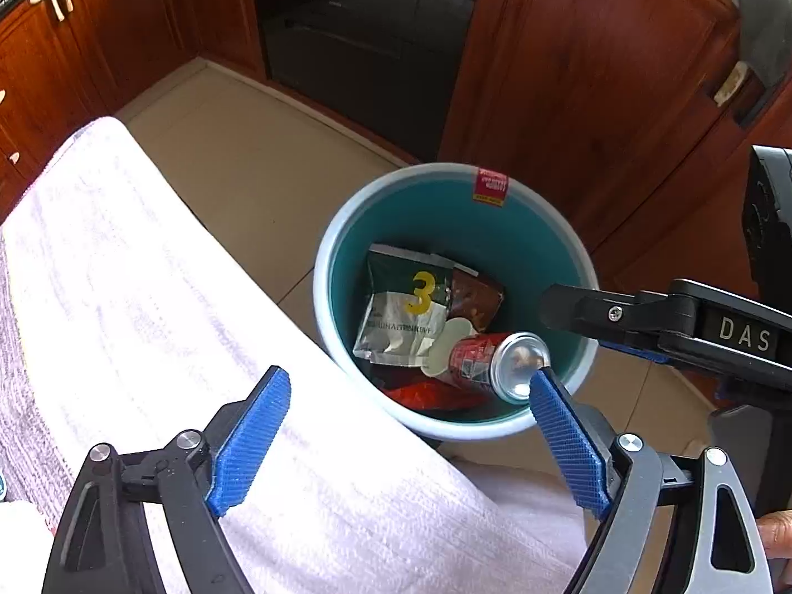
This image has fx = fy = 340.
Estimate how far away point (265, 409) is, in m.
0.092
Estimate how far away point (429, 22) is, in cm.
43.4
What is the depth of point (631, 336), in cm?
10.0
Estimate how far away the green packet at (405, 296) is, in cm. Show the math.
True span ≈ 12.0 cm
Endpoints: (395, 365), (413, 251)
Span in pixels = √((413 - 395)² + (365 - 251)²) = 115 px
Depth = focal length × true span / span in pixels = 340 × 12.0 / 115 = 35.5 cm
